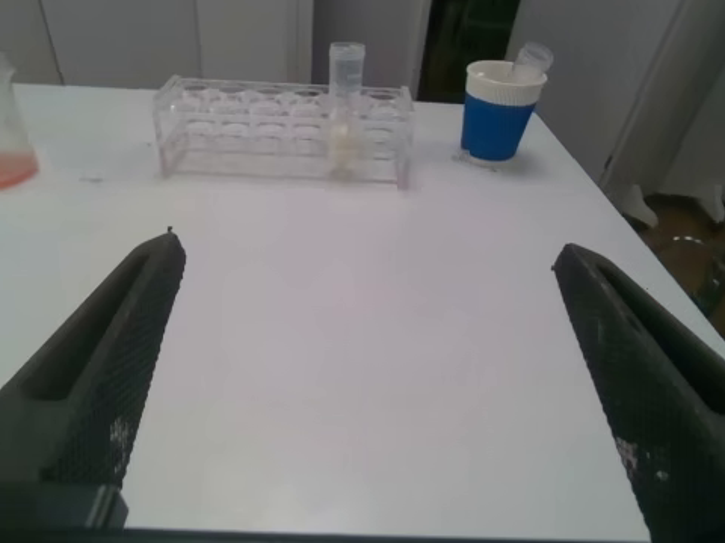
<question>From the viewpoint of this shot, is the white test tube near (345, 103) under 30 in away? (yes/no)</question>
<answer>yes</answer>
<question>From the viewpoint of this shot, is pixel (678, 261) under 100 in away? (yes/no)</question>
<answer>yes</answer>
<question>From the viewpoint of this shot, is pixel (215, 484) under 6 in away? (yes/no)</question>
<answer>no</answer>
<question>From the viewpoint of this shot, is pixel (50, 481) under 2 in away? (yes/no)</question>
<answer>no</answer>
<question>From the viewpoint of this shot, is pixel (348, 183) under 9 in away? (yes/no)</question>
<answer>no</answer>
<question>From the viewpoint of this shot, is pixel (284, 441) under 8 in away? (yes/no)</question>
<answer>no</answer>
